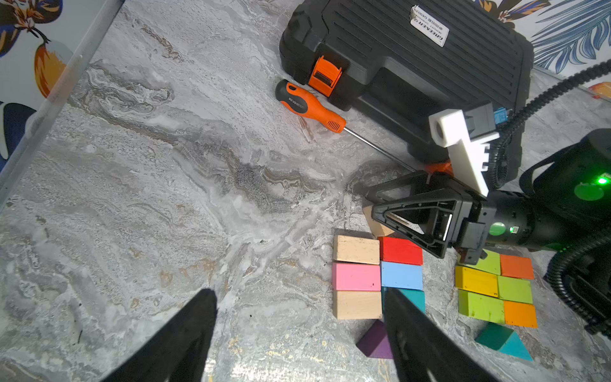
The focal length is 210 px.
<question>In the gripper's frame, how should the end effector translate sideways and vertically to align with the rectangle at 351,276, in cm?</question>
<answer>Move the gripper 6.3 cm right and 13.2 cm down.</answer>
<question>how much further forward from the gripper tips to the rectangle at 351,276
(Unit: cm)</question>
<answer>Close to 12.5 cm.</answer>
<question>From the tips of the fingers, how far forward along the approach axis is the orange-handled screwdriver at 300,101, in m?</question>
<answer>The orange-handled screwdriver at 300,101 is 0.246 m ahead.</answer>
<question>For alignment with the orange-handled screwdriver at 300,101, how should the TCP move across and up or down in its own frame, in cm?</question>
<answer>You'd move 0.1 cm left and 4.6 cm up.</answer>
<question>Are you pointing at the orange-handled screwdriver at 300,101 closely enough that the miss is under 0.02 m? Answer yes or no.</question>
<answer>No.</answer>
